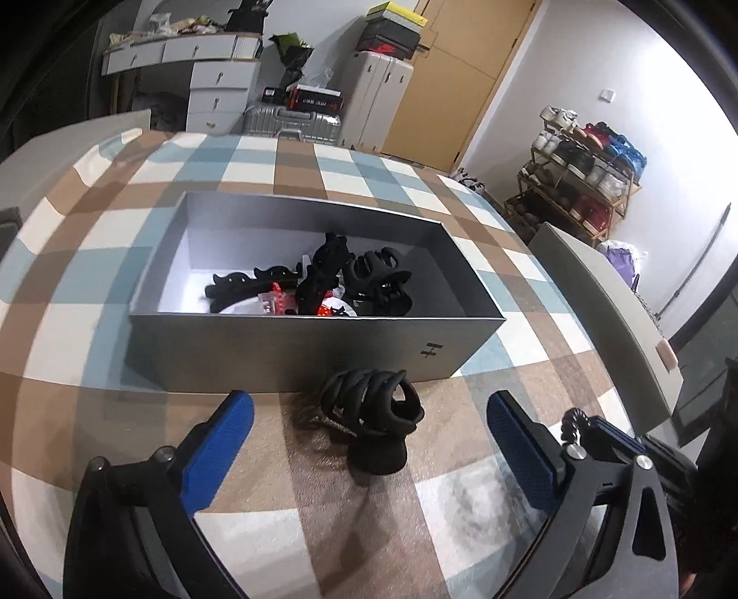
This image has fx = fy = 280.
Query: Compute the depth of the spot at pixel (x=529, y=262) in camera coordinates.
Result: Approx. 39.3 centimeters
Query: Estimate the distance that separates the spot at pixel (x=558, y=493) and the spot at pixel (x=325, y=536).
Result: Approx. 10.4 centimeters
Query: How far from the camera would you say the spot at pixel (x=569, y=289) is?
Result: Approx. 40.2 centimeters
Query: distance from camera to the spot at pixel (x=332, y=397)?
Result: Approx. 12.1 centimeters
